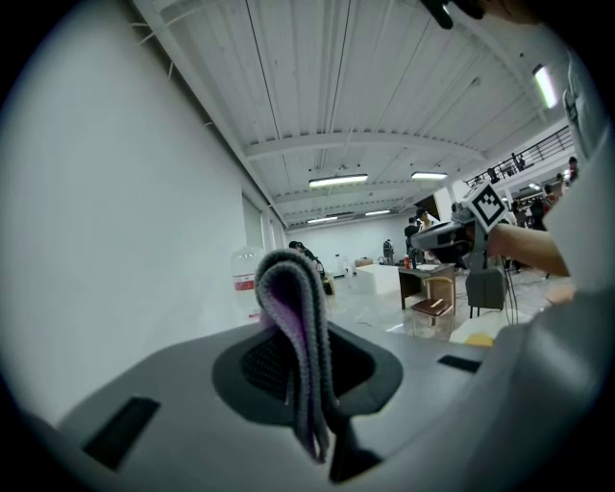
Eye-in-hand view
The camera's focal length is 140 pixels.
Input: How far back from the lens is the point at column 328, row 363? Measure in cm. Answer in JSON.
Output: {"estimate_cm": 6.8}
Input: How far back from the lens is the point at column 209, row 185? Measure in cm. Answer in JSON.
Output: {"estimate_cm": 114.3}
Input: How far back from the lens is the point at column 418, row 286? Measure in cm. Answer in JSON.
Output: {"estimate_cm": 206.3}
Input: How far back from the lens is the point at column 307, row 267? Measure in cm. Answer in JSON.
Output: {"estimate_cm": 8.1}
